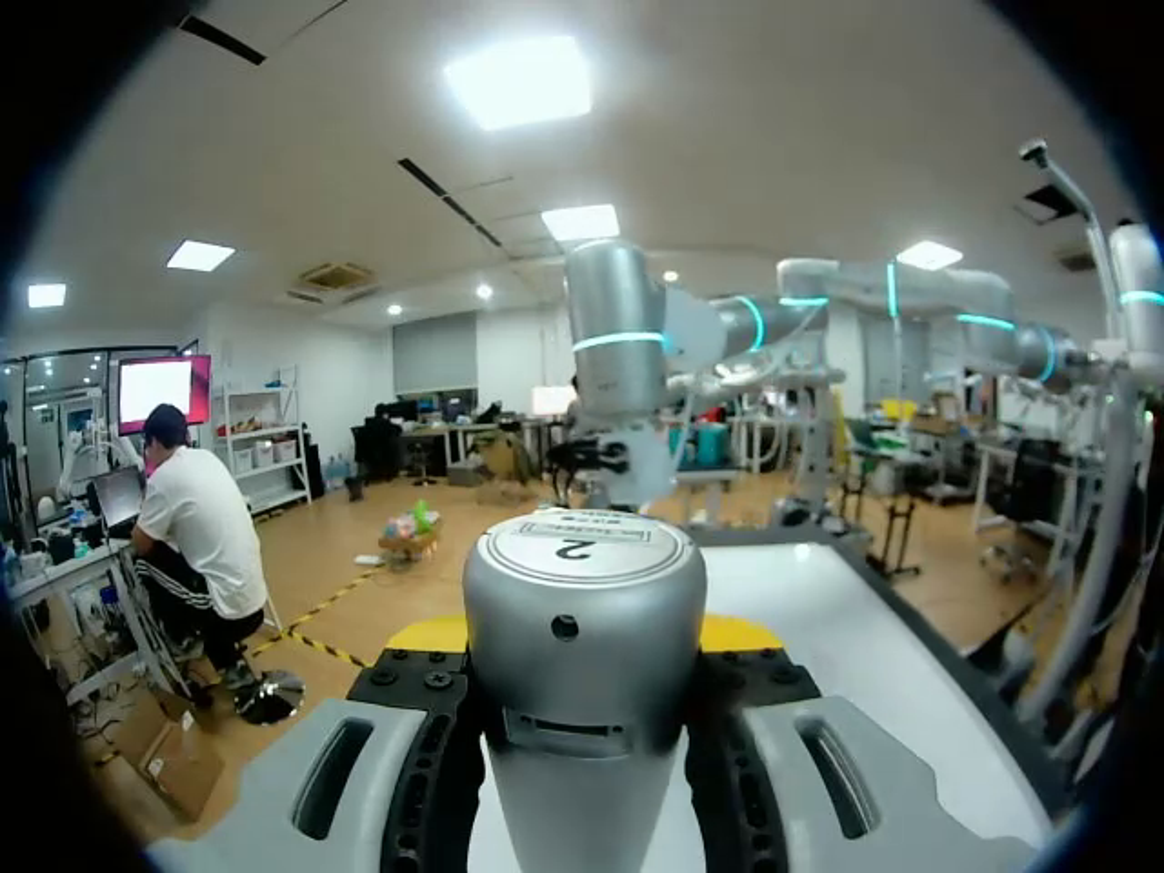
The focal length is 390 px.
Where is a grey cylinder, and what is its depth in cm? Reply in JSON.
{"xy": [615, 301], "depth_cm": 36.8}
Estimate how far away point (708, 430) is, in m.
1.632
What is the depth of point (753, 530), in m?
0.823
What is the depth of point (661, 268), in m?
4.067
